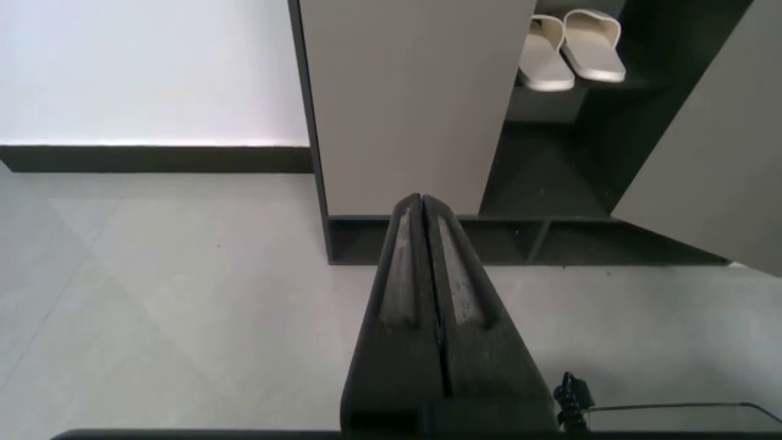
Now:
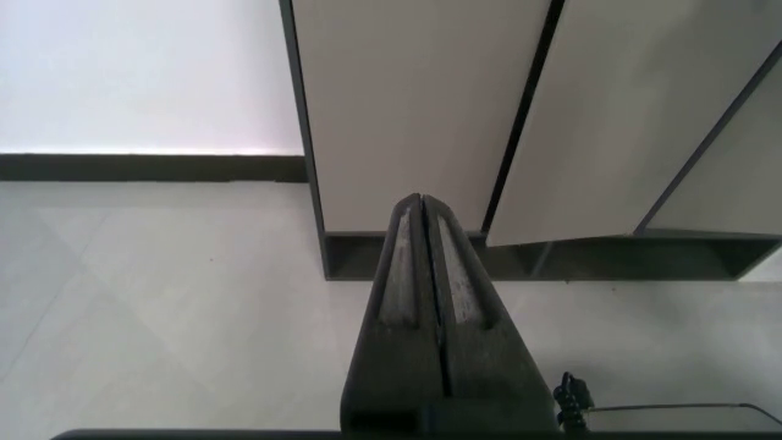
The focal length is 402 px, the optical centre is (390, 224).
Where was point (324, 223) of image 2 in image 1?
[327, 208]
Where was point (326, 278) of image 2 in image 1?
[330, 262]
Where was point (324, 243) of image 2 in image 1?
[328, 228]
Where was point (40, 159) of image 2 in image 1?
[51, 151]
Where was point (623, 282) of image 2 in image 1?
[618, 268]
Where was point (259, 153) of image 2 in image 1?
[263, 145]
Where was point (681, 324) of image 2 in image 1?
[673, 307]
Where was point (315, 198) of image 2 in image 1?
[320, 186]
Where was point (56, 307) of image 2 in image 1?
[69, 292]
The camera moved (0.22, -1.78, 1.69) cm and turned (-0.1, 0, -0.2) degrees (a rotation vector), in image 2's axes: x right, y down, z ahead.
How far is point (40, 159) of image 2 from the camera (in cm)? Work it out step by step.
In image 1: (51, 151)
Lens distortion: small
Without the rotation = (51, 151) rotated by (0.1, 0, 0.2) degrees = (51, 149)
Parallax in x = 51 - 40 = 11 px
Pixels from centre = 51 - 390 = -339 px
Depth = (focal length · move right - pixels from centre · move ahead) / parallax = (402 · 0.22 - (-339) · 1.69) / 11 = (88.44 - (-572.91)) / 11 = 661.35 / 11 = 60.1 cm
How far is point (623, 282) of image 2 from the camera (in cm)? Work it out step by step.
In image 1: (618, 268)
Lens distortion: small
Without the rotation = (618, 268) rotated by (0.1, 0, 0.2) degrees = (618, 268)
Parallax in y = 268 - 282 = -14 px
Pixels from centre = 268 - 224 = 44 px
Depth = (focal length · move down - pixels from centre · move ahead) / parallax = (402 · (-1.78) - 44 · 1.69) / (-14) = (-715.56 - 74.36) / (-14) = -789.92 / (-14) = 56.4 cm
